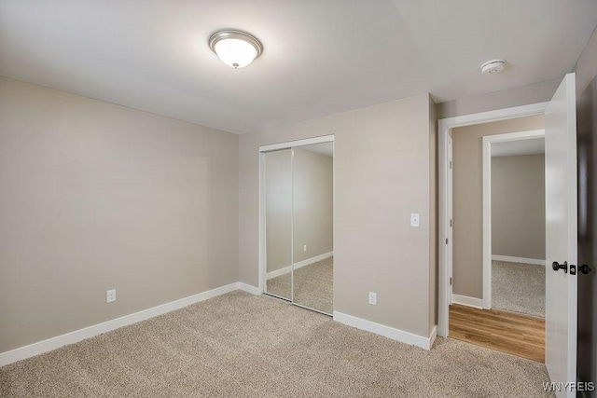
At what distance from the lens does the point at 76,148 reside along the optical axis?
256cm

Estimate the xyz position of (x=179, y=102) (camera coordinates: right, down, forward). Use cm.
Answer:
(-124, -101, 276)

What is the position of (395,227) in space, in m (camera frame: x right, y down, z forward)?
(0.99, 0.29, 2.67)

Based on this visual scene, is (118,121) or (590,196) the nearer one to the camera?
(590,196)

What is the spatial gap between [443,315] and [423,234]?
945mm

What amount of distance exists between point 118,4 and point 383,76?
5.94 feet

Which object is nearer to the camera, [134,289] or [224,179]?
[134,289]

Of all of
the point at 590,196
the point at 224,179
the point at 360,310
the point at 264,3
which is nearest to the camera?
the point at 264,3

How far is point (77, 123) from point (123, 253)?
1383mm

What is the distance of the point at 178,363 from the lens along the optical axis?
224 centimetres

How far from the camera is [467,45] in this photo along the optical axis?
1.71m

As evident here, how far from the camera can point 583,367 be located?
1.79m

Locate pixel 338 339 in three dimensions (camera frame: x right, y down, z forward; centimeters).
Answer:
(40, 141, 264)

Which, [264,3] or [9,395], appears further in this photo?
[9,395]

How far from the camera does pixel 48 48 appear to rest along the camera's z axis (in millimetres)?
1765

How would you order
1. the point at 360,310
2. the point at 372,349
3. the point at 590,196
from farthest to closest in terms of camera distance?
1. the point at 360,310
2. the point at 372,349
3. the point at 590,196

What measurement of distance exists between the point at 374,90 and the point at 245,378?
267cm

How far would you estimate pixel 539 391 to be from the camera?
1.92 meters

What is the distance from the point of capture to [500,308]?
3406 mm

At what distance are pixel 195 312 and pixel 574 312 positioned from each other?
134 inches

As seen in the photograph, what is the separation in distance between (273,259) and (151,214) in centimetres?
179

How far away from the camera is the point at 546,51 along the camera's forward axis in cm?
179

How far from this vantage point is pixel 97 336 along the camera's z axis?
2662 mm
